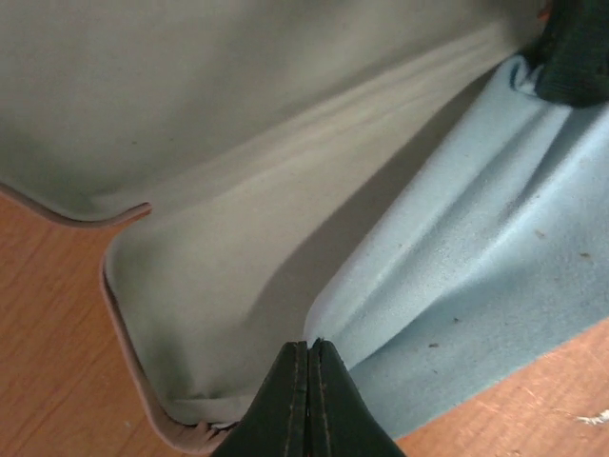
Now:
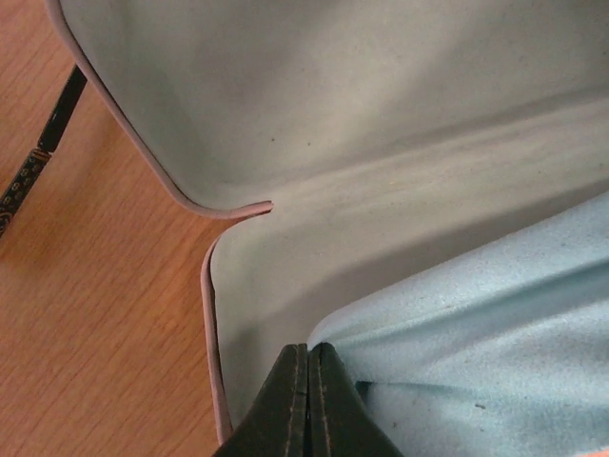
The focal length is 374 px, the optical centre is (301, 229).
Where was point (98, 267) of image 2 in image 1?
out of view
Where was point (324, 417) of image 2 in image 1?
on the gripper
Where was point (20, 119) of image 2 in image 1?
out of view
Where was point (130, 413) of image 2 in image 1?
[22, 370]
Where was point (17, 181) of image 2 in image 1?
out of view
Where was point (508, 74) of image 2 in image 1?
[351, 42]
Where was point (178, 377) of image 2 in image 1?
[66, 333]
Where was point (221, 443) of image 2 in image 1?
on the gripper
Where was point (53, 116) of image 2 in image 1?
out of view
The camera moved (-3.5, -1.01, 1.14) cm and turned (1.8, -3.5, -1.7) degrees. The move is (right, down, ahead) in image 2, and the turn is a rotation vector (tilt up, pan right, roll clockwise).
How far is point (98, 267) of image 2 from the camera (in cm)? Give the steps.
In image 1: out of view, so can't triangulate
Estimated depth: about 12.9 cm
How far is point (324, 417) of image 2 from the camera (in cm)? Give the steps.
In image 1: it moves with the camera, so can't triangulate
Estimated depth: about 6.0 cm
